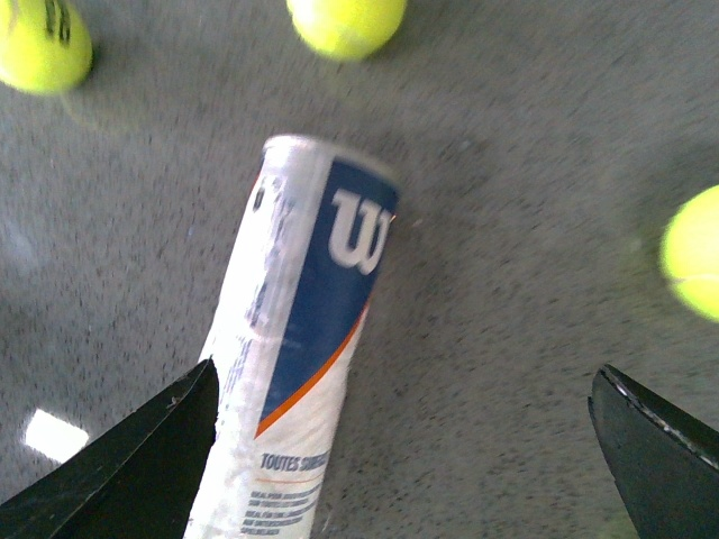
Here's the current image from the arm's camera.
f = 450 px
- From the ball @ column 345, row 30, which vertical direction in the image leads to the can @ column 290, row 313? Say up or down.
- Down.
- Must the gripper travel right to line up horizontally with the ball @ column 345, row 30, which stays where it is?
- No.
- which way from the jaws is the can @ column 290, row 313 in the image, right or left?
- Left.
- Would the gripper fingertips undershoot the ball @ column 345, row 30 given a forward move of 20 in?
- No.
